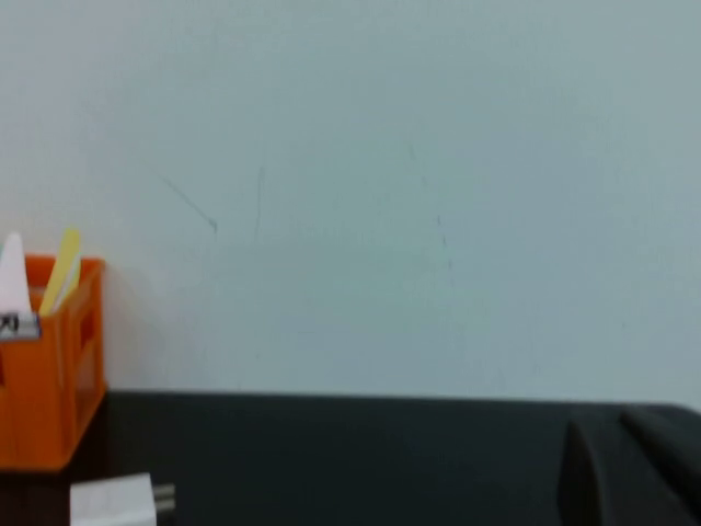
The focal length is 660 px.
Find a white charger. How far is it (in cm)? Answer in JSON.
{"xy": [115, 501], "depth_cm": 45.1}
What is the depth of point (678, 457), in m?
0.096
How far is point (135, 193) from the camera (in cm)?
59.1
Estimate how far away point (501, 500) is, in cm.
54.0
